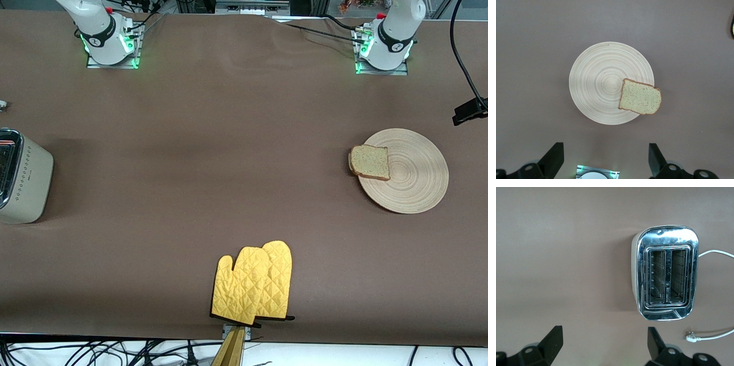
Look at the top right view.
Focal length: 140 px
The plate at pixel (598, 81): lateral and vertical shift needed to align the TCP?
A: left by 5.6 cm, then down by 6.3 cm
B: left by 5.6 cm, then up by 6.3 cm
C: right by 5.6 cm, then up by 6.3 cm
D: right by 5.6 cm, then down by 6.3 cm
B

For alignment with the bread at pixel (640, 101), would you move the gripper left or right?
A: right
B: left
A

Is the gripper going to be short of the bread at pixel (640, 101) even after moving 20 cm in the direction it points?
A: No
B: Yes
B

Along the gripper's forward direction, how far do the fingertips have left to the plate at pixel (598, 81)?
A: 23.1 cm
B: 37.9 cm
B

